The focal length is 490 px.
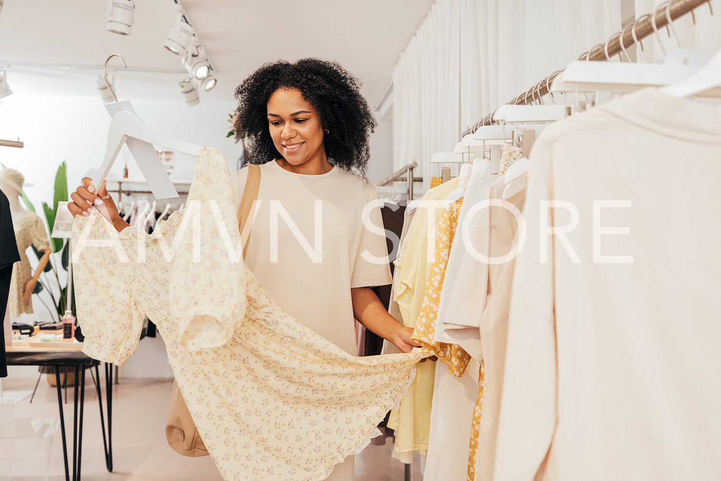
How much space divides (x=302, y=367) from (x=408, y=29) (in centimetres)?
336

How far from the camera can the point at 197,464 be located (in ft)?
10.4

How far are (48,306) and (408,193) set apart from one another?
16.2 feet

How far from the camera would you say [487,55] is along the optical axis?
2.83 metres

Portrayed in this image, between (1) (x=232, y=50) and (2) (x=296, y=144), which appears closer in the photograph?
(2) (x=296, y=144)

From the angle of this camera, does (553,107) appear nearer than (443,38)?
Yes

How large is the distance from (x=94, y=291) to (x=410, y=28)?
335cm

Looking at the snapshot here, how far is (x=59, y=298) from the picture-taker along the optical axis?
18.5ft

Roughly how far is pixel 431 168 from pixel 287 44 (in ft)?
5.68

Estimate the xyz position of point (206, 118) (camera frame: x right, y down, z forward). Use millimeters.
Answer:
(-1888, -1492, 6027)

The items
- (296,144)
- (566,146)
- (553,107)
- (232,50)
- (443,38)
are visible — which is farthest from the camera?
(232,50)

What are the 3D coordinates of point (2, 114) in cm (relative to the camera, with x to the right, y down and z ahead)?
(-422, -149, 580)

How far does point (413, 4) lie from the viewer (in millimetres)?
3496

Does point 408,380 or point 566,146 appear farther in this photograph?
point 408,380

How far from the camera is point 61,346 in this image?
2775 millimetres

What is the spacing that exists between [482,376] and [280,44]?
12.2 ft

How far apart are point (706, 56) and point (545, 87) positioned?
1.42ft

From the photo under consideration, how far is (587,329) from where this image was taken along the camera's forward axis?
870 mm

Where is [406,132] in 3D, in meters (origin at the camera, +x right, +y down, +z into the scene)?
(0.42, -0.99, 4.55)

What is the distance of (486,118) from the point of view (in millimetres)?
1687

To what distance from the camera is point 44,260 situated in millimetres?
4133

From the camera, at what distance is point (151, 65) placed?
4.78 metres

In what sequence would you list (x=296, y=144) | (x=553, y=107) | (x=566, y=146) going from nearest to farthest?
(x=566, y=146) < (x=553, y=107) < (x=296, y=144)
